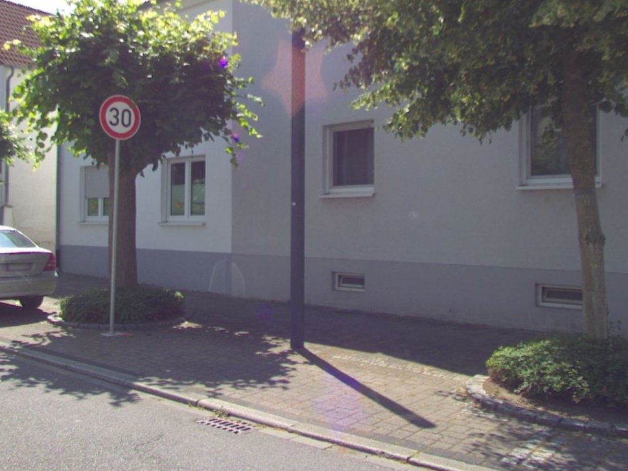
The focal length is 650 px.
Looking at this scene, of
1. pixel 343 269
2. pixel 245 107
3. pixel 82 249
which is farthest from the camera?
pixel 82 249

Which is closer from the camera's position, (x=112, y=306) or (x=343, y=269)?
(x=112, y=306)

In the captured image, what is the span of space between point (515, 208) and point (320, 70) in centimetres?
416

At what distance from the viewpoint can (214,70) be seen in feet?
29.9

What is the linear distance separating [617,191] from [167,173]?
9.14 m

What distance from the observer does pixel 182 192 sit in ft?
46.8

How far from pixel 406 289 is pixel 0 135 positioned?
32.9 ft

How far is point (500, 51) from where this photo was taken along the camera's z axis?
4657 mm

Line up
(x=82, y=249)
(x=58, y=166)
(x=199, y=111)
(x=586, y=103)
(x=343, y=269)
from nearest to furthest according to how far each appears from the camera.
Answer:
(x=586, y=103)
(x=199, y=111)
(x=343, y=269)
(x=82, y=249)
(x=58, y=166)

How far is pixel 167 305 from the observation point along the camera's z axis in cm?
953

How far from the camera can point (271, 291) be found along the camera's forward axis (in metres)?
12.2

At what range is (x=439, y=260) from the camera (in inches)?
405

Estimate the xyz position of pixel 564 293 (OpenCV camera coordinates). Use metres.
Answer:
(3.40, 0.77, 9.38)

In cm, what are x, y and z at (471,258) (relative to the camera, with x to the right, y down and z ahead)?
(231, 33, 998)

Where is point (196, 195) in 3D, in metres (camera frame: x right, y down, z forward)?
(-2.60, -0.84, 13.96)

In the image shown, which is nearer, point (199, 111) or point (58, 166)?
point (199, 111)

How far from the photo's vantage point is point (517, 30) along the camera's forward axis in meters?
4.68

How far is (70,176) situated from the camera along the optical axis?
650 inches

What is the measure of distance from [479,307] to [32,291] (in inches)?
270

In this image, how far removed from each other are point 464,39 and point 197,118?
15.9 feet

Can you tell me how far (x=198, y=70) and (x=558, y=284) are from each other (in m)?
5.79

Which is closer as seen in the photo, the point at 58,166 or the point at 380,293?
the point at 380,293

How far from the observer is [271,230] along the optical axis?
12.2 meters
